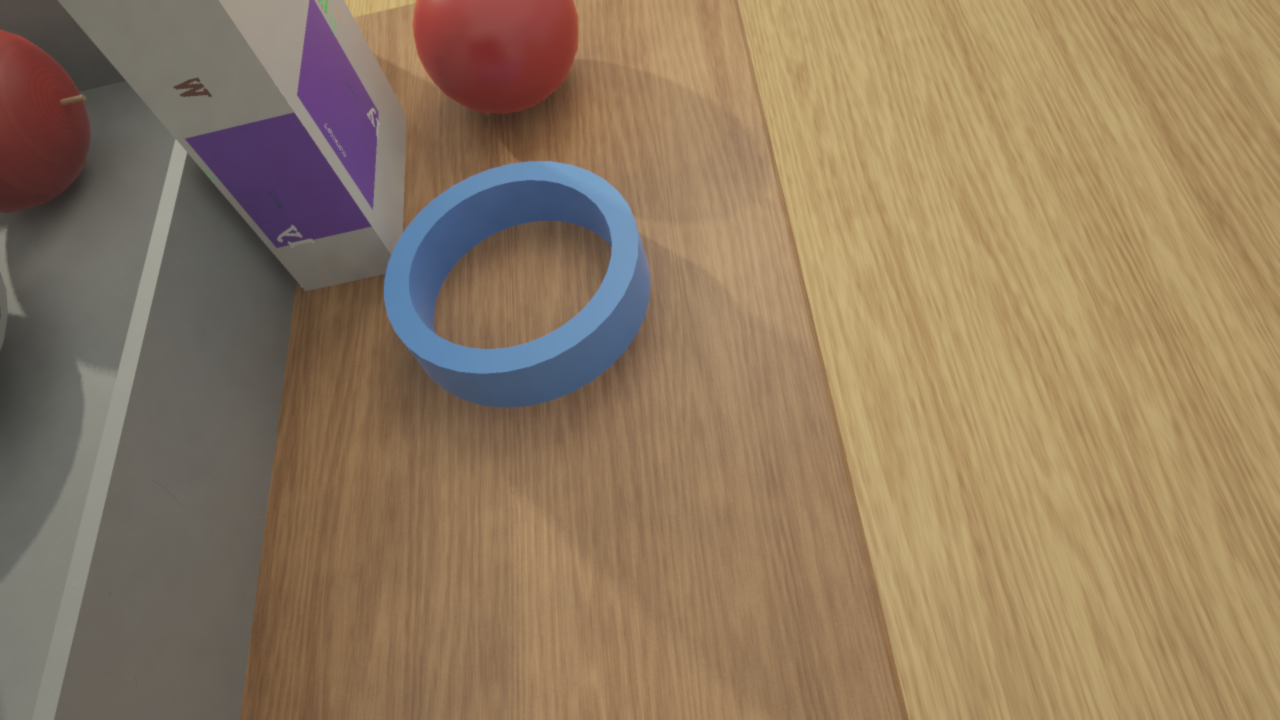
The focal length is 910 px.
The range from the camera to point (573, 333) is 0.305 m.
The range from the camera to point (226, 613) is 0.286 m.
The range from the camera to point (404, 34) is 0.450 m.
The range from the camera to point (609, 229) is 0.333 m.
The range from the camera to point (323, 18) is 0.338 m.
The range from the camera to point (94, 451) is 0.345 m.
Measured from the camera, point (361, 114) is 0.357 m away.
